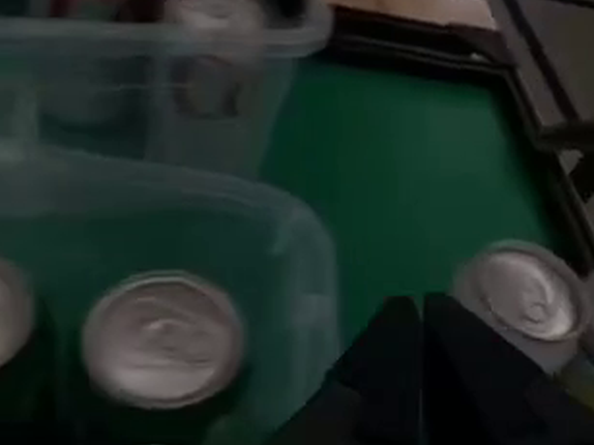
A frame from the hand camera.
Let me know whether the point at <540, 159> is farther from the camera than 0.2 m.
Yes
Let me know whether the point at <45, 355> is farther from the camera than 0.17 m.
Yes
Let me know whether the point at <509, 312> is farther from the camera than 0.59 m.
No
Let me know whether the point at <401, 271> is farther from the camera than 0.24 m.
Yes
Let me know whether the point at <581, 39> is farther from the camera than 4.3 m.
No
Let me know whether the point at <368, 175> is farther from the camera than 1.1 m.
No
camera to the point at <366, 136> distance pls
Maybe 0.525 m.
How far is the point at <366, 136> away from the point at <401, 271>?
roughly 0.139 m
